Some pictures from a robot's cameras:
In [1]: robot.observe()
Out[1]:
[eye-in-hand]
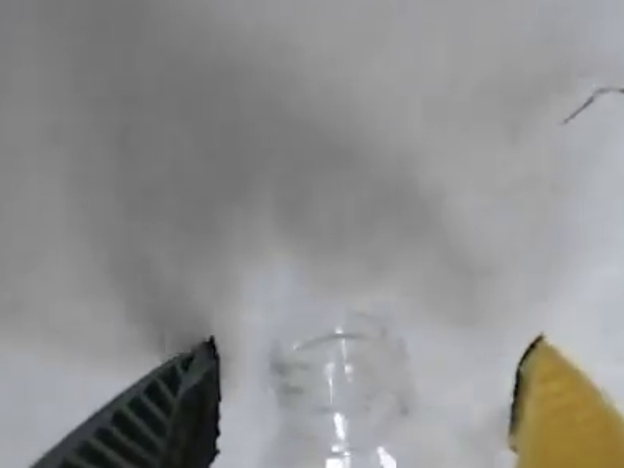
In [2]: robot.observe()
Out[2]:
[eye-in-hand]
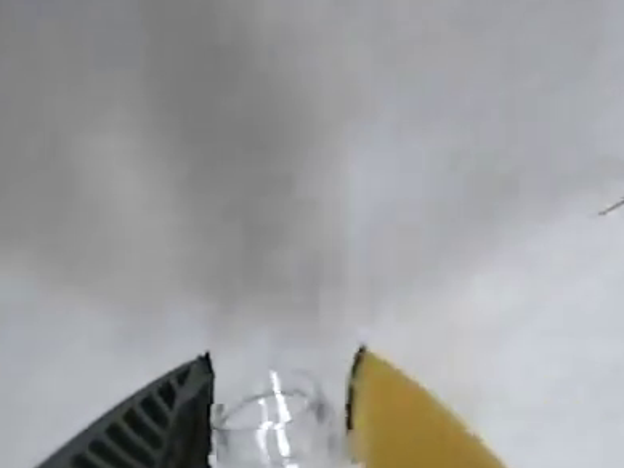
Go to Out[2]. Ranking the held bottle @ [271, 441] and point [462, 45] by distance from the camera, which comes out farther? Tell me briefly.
the held bottle @ [271, 441]
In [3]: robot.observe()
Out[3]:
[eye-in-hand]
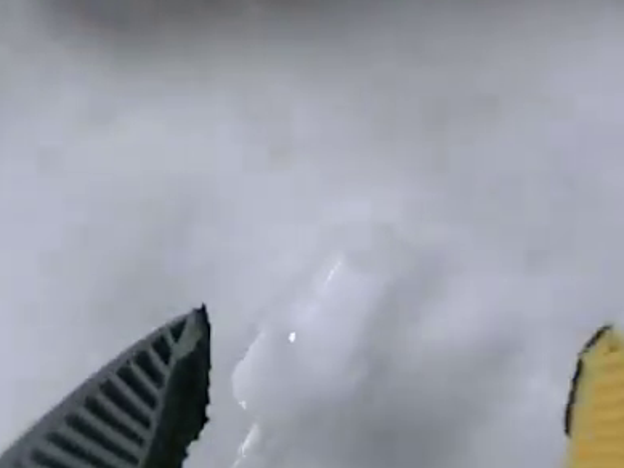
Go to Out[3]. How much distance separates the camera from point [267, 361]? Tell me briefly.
Estimated at 16.0 cm.
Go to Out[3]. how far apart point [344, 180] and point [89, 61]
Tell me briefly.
Estimated: 5.2 cm.
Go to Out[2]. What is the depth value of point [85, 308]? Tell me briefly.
The depth is 12.7 cm.
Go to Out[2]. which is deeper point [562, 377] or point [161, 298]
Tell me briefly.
I think point [562, 377].
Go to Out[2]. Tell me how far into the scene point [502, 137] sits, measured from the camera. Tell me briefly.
Estimated at 13.0 cm.
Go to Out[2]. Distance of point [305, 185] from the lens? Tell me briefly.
Its depth is about 12.6 cm.
